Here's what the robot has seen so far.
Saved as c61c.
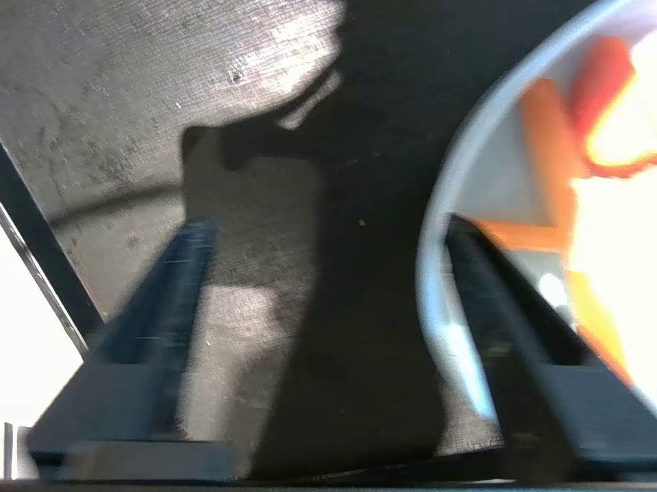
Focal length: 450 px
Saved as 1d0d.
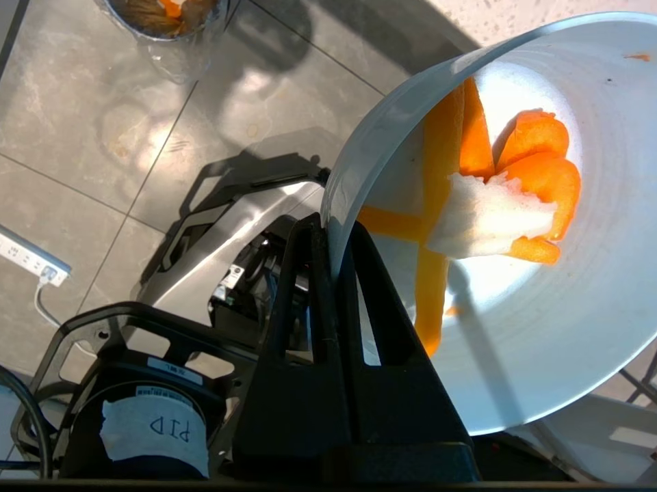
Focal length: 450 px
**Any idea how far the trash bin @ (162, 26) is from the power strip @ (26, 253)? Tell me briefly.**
My estimate is 69.3 cm.

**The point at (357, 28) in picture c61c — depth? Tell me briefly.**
Around 13.1 cm.

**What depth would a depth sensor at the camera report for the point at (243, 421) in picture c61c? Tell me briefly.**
That's 19.4 cm.

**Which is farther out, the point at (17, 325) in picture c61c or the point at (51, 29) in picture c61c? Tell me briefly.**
That's the point at (17, 325) in picture c61c.

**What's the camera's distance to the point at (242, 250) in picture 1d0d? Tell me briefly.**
It's about 100.0 cm away.

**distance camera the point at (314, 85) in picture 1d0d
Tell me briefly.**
The point at (314, 85) in picture 1d0d sits about 108.1 cm away.

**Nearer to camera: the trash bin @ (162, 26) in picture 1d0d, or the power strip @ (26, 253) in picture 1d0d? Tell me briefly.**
Going with the trash bin.

